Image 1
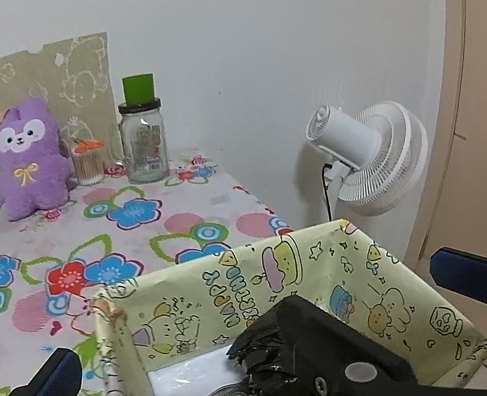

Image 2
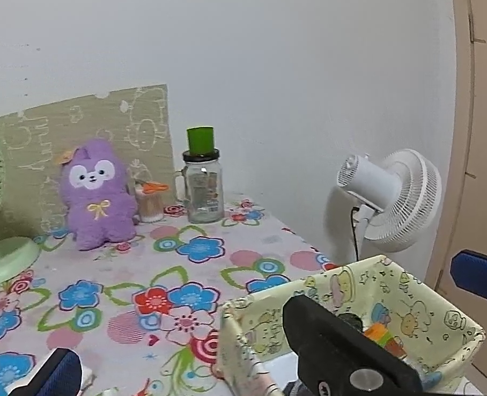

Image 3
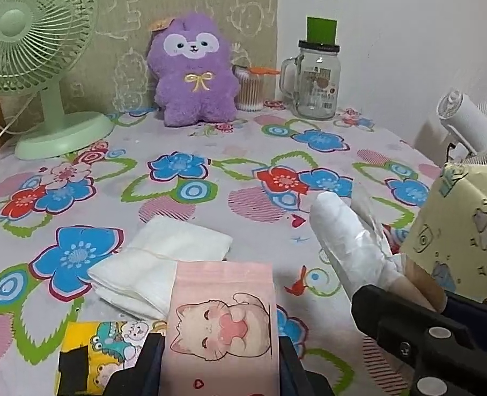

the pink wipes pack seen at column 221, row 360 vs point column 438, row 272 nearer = pink wipes pack seen at column 221, row 360
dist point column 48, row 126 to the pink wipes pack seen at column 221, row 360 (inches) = 19.8
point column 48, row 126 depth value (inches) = 18.1
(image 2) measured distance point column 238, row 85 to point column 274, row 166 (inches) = 9.1
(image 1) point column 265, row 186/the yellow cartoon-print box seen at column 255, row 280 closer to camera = yellow cartoon-print box seen at column 255, row 280
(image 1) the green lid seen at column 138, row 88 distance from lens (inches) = 19.7
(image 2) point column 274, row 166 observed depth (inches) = 33.7
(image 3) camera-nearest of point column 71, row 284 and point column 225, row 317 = point column 225, row 317
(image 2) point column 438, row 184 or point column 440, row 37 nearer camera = point column 438, row 184
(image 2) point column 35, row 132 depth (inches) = 23.2
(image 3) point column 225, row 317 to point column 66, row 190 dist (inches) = 12.1
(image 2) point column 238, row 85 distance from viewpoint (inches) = 29.5
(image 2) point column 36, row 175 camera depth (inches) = 24.1
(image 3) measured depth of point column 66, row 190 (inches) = 13.4
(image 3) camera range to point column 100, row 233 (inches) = 10.6
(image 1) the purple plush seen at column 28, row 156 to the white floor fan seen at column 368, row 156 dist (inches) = 26.7
